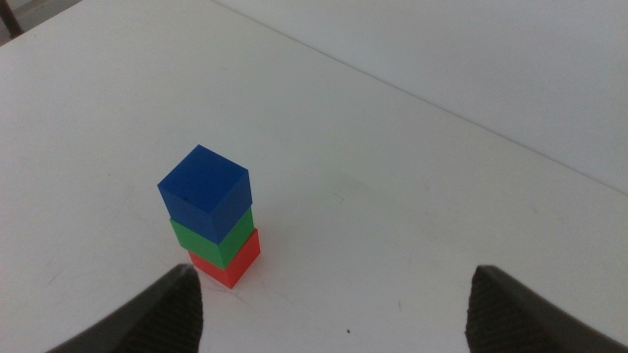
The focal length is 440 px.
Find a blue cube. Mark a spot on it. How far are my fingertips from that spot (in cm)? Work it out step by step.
Where the fingertips would meet: at (334, 298), depth ~ 11.9 cm
Blue cube: at (206, 185), depth ~ 35.0 cm
Ahead = object depth - fingertip depth = 35.0 - 11.9 = 23.1 cm
Right of the fingertips ~ -8.7 cm
Down from the fingertips ~ -2.7 cm
Total distance = sqrt(ahead**2 + right**2 + down**2) = sqrt(23.1**2 + (-8.7)**2 + (-2.7)**2) = 24.8 cm
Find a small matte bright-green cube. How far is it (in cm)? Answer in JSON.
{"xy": [217, 253], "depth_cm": 38.9}
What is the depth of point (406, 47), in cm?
58.9
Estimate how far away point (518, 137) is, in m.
0.58
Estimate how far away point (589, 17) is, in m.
0.44
